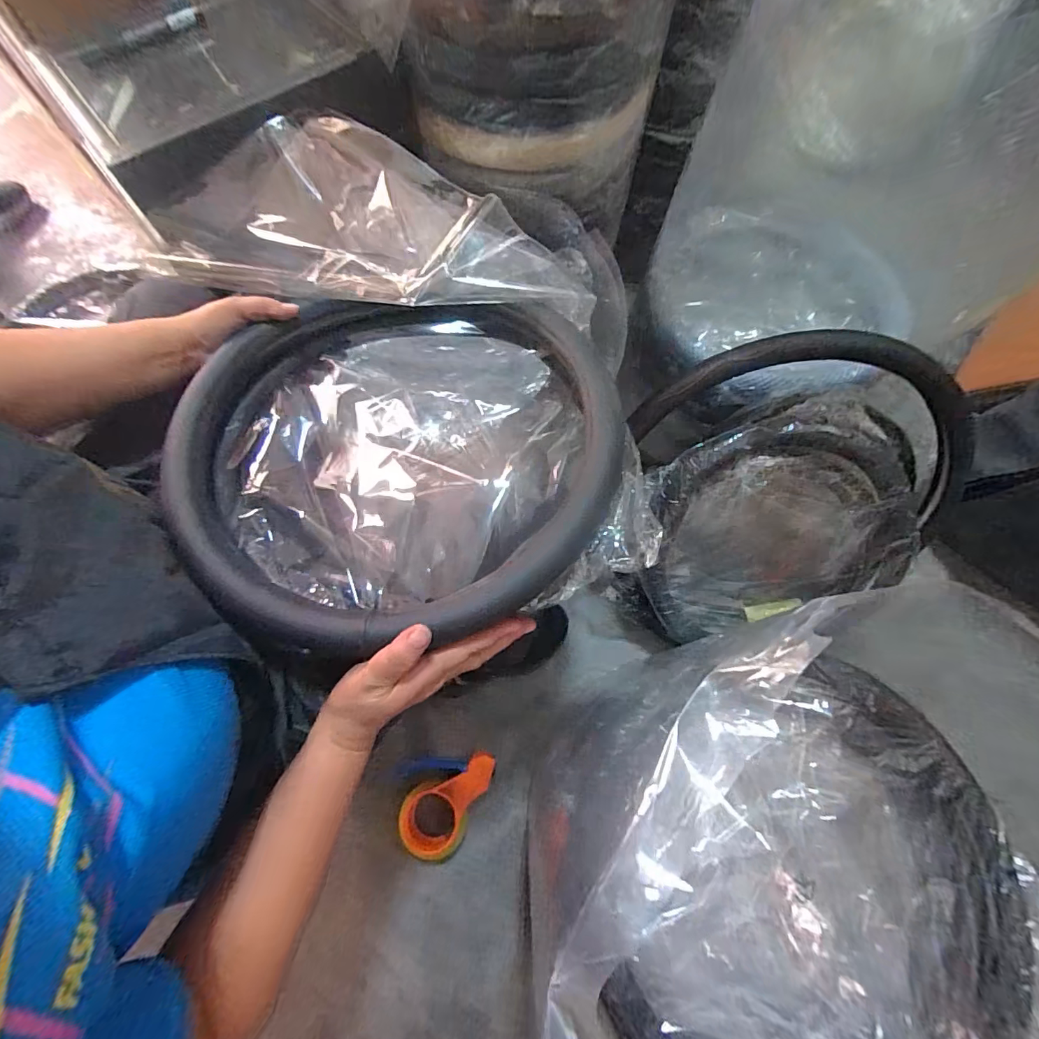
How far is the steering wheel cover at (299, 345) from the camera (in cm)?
41.7
